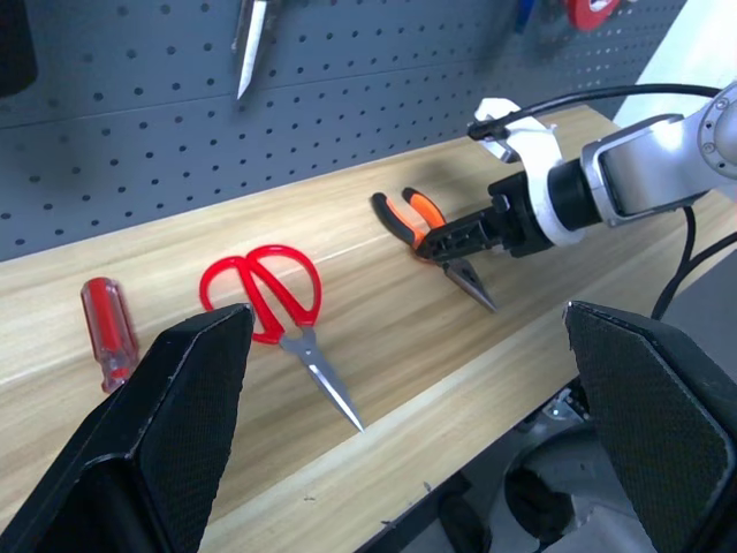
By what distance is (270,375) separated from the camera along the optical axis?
1.001ft

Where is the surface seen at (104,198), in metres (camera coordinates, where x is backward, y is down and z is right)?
(-0.335, -0.065, -0.193)

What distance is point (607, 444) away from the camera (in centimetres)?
8.6

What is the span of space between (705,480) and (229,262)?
1.089 ft

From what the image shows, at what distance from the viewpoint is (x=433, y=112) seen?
482mm

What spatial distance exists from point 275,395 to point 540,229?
0.711 ft

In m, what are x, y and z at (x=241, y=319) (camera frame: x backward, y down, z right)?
(-0.097, 0.007, -0.026)

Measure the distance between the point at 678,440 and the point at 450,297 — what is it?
314 mm

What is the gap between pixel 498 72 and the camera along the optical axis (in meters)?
0.495

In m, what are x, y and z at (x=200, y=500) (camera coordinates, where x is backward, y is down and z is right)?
(-0.074, 0.035, -0.026)

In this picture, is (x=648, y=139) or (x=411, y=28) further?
(x=411, y=28)

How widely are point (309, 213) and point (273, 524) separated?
0.255 m

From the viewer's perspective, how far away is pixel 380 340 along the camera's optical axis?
0.340m

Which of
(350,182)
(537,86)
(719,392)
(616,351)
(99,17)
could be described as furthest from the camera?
(537,86)

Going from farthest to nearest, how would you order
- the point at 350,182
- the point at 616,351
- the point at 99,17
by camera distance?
the point at 350,182
the point at 99,17
the point at 616,351

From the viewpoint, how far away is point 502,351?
0.354 meters

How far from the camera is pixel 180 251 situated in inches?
14.01

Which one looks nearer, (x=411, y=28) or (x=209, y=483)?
(x=209, y=483)

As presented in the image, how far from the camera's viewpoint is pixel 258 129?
37.1cm

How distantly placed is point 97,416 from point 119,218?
13.14 inches

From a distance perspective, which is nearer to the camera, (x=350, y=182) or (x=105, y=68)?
(x=105, y=68)

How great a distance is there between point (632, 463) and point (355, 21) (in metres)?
0.366

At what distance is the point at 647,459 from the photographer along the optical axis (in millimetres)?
74
